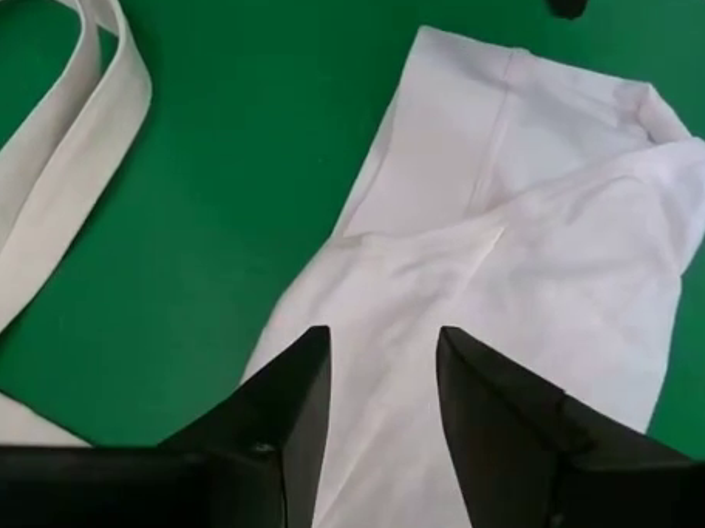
1. Is point column 160, row 332 further away from the camera than point column 274, row 144? Write 1 for yes and 0 for no.
0
2. i need the depth for point column 439, row 274
Use inches. Digits only.
7.7
3. the depth at point column 221, row 380? Use inches. Digits only.
7.3
4. Of the two, point column 410, row 297 and point column 323, row 50, which one is farther back?
point column 323, row 50
5. What's the depth of point column 507, row 67 in this frame? Use inches. Digits only.
8.5
6. Point column 160, row 332 is how far from point column 410, row 297? Use inches. Digits only.
3.9
